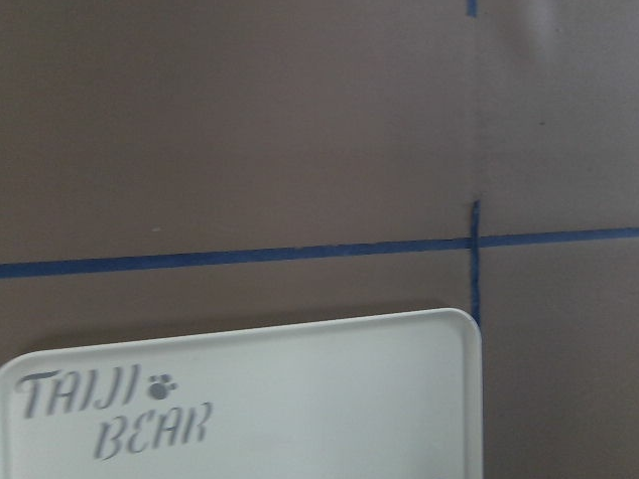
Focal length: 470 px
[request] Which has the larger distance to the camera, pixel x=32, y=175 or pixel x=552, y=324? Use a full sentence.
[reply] Out of pixel x=32, y=175 and pixel x=552, y=324, the one further from the camera is pixel x=552, y=324.
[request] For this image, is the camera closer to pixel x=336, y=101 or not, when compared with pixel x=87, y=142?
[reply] No
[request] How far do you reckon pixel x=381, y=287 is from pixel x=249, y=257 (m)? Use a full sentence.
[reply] Taking depth into account, pixel x=381, y=287 and pixel x=249, y=257 are 0.12 meters apart.
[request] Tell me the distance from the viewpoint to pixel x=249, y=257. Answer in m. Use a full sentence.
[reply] Along the camera's viewing axis, pixel x=249, y=257 is 0.37 meters out.
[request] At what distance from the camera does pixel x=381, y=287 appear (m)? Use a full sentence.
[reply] From the lens, pixel x=381, y=287 is about 0.40 meters away.
